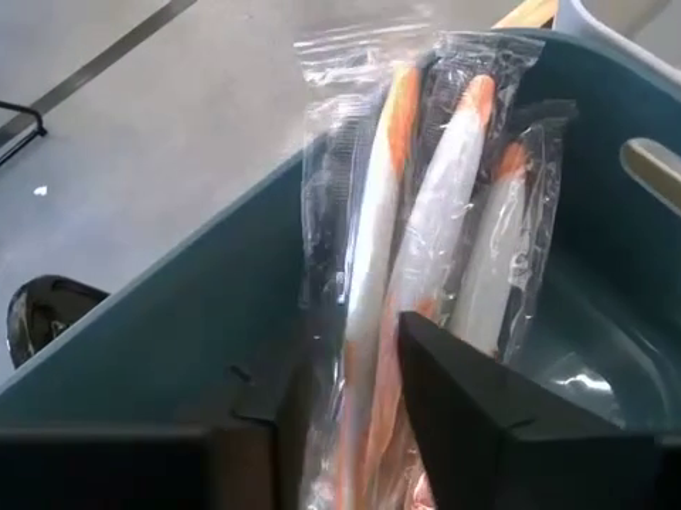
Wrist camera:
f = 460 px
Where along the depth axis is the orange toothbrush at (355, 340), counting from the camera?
approx. 118 millimetres
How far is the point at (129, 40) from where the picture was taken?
approx. 1437 millimetres
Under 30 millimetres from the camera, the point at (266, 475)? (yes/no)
no
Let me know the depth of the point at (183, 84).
approx. 1344 millimetres
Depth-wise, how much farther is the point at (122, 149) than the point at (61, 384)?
approx. 1169 millimetres
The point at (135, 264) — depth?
approx. 1157 millimetres
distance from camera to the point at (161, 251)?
approx. 1161 millimetres
